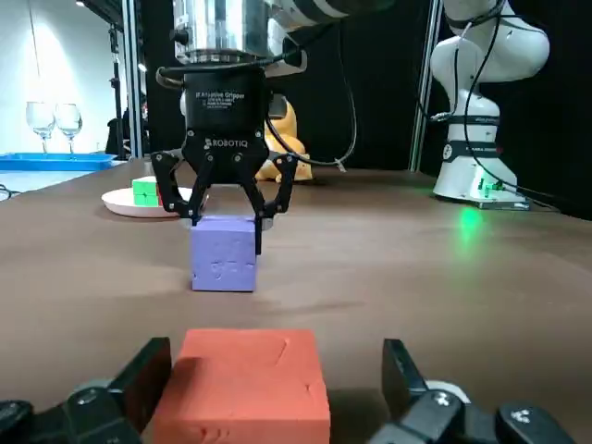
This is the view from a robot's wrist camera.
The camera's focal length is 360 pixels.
How far away from the viewer does the spot at pixel (23, 215) sit? Roughly is fine.
=> 56 cm.
What's the z-distance of the purple foam block at (223, 254) from the camera? Roughly is fine.
=> 33 cm.
How much distance lies between the purple foam block at (223, 254) and the spot at pixel (504, 147), point to point? Roughly is fine.
=> 90 cm.
What is the distance between the camera and the spot at pixel (417, 346)? Roughly is fine.
=> 27 cm.
Need depth of the spot at pixel (198, 245) from the camera. Roughly is fine.
=> 33 cm.
If you measured from the camera, would the spot at pixel (449, 48) or the spot at pixel (174, 404) be closer?
=> The spot at pixel (174, 404).
What distance is there between the spot at pixel (449, 48) and the spot at pixel (198, 245)? Roughly is fine.
=> 82 cm.
depth from camera for the spot at pixel (504, 147)
Roughly is fine.
=> 94 cm.
